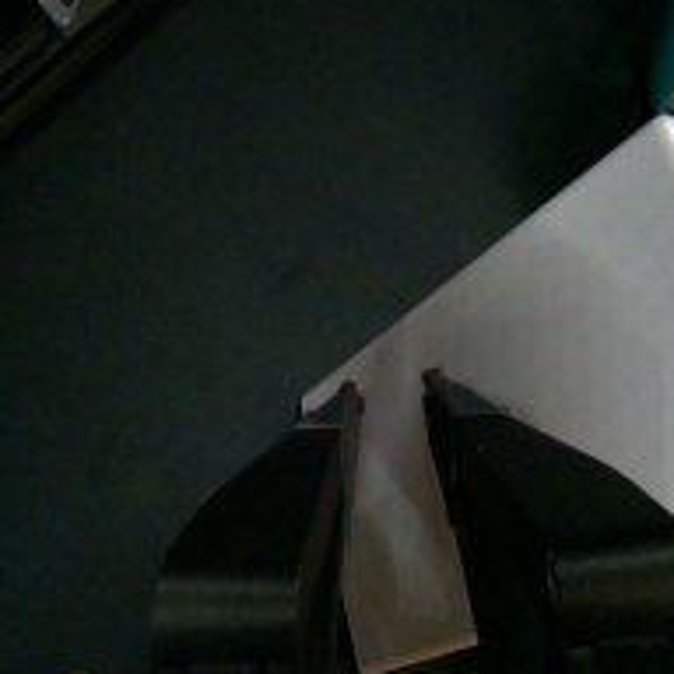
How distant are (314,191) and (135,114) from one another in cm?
7.4

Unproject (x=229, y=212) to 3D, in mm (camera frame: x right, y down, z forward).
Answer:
(-41, -36, 216)

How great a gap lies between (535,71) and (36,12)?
0.21 meters

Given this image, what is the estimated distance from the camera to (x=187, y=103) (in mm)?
224

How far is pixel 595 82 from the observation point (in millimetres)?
261

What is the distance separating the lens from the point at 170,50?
0.750 ft

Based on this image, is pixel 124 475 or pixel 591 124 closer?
pixel 124 475

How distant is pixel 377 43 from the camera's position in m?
0.25

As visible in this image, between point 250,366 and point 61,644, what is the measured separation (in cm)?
8.7

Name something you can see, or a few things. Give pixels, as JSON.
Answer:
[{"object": "cleaver", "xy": [584, 321]}]

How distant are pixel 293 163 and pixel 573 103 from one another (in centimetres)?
13.9

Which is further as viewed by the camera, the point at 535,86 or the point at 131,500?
the point at 535,86

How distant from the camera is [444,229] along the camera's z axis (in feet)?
0.75

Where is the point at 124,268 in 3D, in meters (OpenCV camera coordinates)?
(-0.077, -0.019, 0.204)

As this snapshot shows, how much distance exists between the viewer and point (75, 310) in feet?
0.65

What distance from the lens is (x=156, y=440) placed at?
19.1cm

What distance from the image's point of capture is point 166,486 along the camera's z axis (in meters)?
0.19
